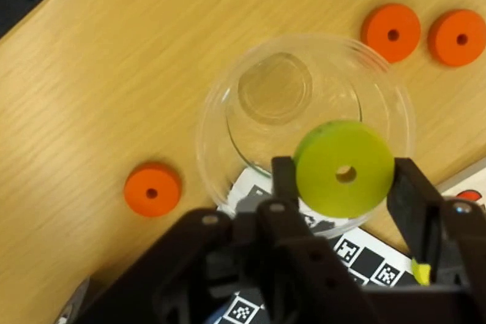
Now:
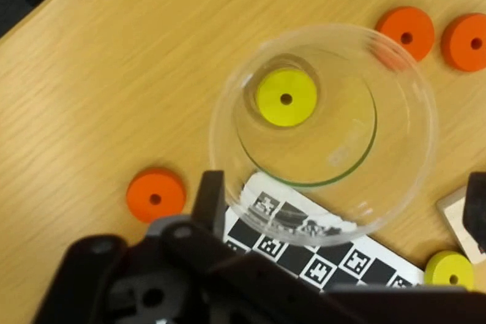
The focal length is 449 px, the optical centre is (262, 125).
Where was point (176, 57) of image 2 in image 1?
[170, 55]
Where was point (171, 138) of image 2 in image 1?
[167, 133]
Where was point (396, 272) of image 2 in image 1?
[384, 260]
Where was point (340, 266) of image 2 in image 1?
hidden
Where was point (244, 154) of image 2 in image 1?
[234, 151]
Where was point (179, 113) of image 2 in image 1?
[173, 109]
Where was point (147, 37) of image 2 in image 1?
[141, 37]
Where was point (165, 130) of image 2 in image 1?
[161, 125]
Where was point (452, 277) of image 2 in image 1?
hidden
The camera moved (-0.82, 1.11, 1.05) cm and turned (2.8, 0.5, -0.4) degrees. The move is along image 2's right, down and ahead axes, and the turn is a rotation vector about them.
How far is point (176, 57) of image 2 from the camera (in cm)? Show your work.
In image 1: (170, 55)
Lens distortion: small
Without the rotation = (170, 55) rotated by (-2.8, -0.5, 0.4) degrees = (167, 77)
Parallax in y = 77 − 57 = 20 px
Pixels from centre = 77 − 125 = -48 px
Depth = (focal length × move down − pixels from centre × move ahead) ÷ parallax = (449 × 1.11 − (-48) × 1.05) ÷ 20 = (498.39 − (-50.4)) ÷ 20 = 548.79 ÷ 20 = 27.4 cm
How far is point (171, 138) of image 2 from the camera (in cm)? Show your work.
In image 1: (167, 133)
Lens distortion: small
Without the rotation = (167, 133) rotated by (-2.8, -0.5, 0.4) degrees = (163, 154)
Parallax in y = 154 − 138 = 16 px
Pixels from centre = 154 − 125 = 29 px
Depth = (focal length × move down − pixels from centre × move ahead) ÷ parallax = (449 × 1.11 − 29 × 1.05) ÷ 16 = (498.39 − 30.45) ÷ 16 = 467.94 ÷ 16 = 29.2 cm
